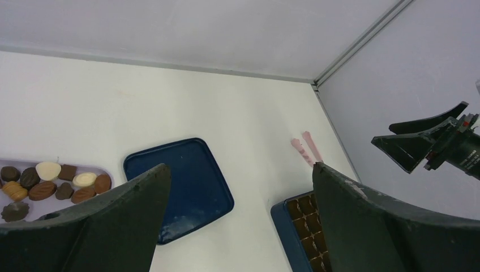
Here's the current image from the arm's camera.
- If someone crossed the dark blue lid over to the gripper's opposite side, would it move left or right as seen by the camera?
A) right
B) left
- A
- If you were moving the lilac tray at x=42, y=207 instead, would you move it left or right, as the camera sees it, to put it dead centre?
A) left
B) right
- B
